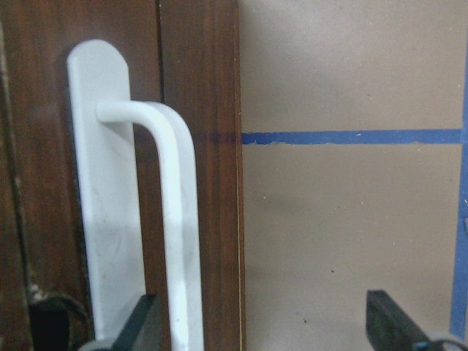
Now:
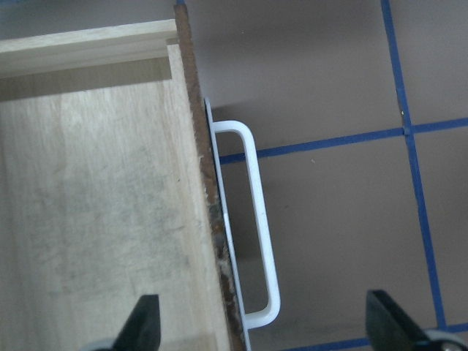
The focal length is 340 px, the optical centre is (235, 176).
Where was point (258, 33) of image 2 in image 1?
out of view
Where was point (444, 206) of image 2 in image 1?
out of view
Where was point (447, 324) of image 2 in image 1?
out of view
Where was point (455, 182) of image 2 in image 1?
out of view
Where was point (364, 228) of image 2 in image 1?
out of view
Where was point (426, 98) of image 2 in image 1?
out of view
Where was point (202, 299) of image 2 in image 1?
out of view
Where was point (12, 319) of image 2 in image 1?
out of view
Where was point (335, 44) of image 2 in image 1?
out of view
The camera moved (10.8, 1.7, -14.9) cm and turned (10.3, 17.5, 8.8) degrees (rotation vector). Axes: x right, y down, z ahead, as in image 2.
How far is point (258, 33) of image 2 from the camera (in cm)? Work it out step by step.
In image 1: out of view, so can't triangulate
Depth ≈ 40.4 cm
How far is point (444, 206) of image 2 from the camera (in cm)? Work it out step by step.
In image 1: out of view, so can't triangulate
Depth ≈ 39.9 cm
